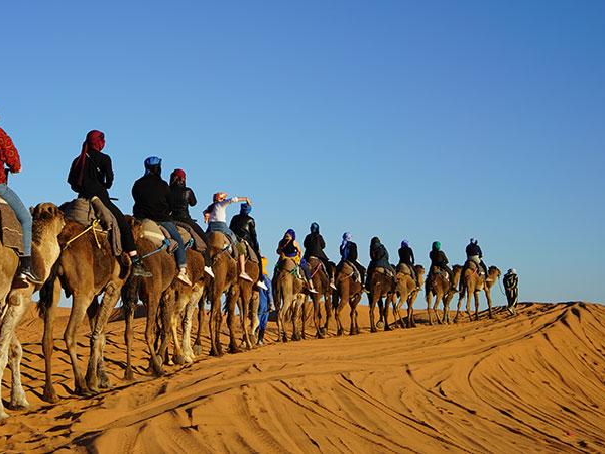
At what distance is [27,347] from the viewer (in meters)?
15.6

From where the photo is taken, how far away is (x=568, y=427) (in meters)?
10.4

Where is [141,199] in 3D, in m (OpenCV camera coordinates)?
(-2.69, -0.46, 12.32)

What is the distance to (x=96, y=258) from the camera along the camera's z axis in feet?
32.0

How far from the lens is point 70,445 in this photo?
20.8 feet

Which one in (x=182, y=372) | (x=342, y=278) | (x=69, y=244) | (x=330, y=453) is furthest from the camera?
(x=342, y=278)

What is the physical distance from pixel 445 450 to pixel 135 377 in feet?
19.7

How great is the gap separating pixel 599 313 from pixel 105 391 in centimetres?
1789

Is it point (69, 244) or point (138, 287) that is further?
point (138, 287)

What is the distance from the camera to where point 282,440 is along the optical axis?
686 cm

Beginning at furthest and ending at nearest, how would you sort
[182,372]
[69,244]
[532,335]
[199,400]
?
[532,335]
[182,372]
[69,244]
[199,400]

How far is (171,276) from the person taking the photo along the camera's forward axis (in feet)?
39.8

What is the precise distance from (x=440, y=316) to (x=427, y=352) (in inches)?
909

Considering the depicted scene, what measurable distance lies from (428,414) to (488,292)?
23.0 meters

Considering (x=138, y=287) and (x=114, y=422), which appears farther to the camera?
(x=138, y=287)

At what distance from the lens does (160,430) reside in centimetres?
669

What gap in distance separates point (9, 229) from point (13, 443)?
2249mm

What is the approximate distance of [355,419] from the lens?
8190 millimetres

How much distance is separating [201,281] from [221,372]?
439 centimetres

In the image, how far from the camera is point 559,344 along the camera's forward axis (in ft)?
57.0

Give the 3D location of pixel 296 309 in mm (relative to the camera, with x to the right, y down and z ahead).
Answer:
(-167, 2386, 21534)

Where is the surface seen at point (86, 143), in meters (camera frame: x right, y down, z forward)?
(-3.02, -1.16, 10.26)

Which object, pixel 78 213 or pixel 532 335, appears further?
pixel 532 335
